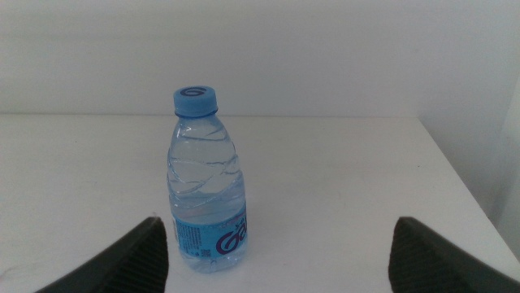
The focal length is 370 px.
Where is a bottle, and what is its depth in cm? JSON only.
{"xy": [205, 173], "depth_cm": 28.3}
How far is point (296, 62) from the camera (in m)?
0.600
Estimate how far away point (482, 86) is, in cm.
60.2
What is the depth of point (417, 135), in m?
0.581
